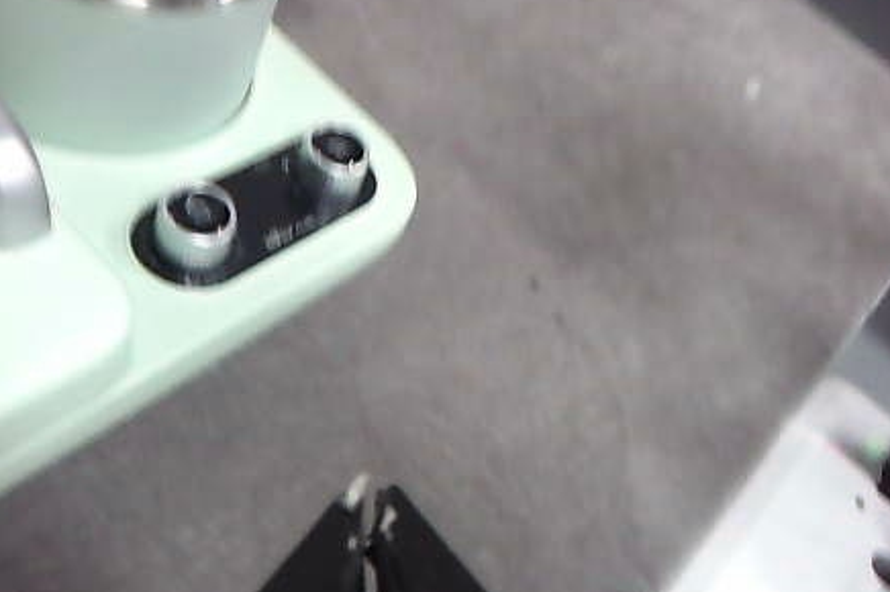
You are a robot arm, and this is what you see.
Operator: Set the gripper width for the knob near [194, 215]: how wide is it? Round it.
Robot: 0.03 m
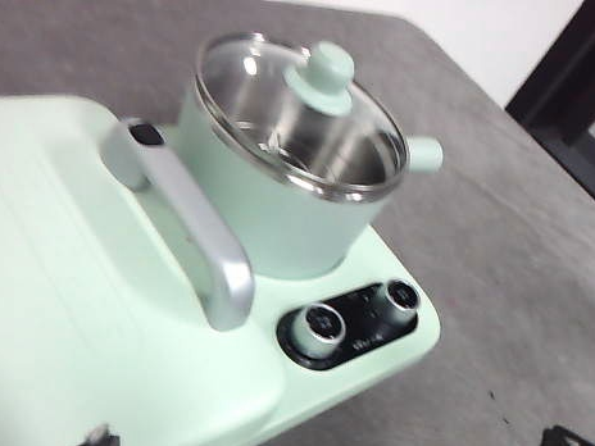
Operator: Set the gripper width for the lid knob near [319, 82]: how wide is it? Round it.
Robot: 0.04 m
